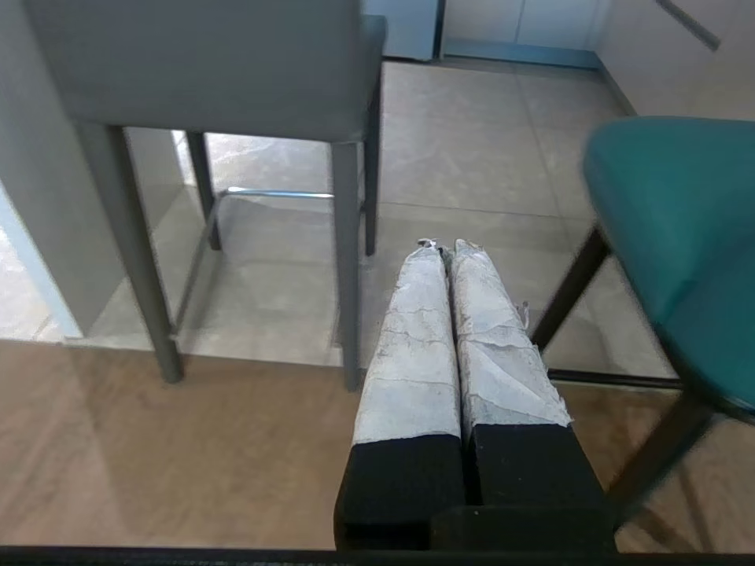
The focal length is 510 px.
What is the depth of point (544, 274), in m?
1.33
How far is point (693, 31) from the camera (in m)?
1.53
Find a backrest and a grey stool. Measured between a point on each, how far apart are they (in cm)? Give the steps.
Backrest: pixel (162, 64), depth ≈ 59.9 cm
Grey stool: pixel (249, 67), depth ≈ 60.2 cm
Difference in the image plane ≈ 10.3 cm
Depth difference = 60.2 - 59.9 = 0.3 cm
Distance = √(difference in the image plane² + depth difference²) = √(10.3² + 0.3²) = 10.3 cm
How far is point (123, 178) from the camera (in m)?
0.72
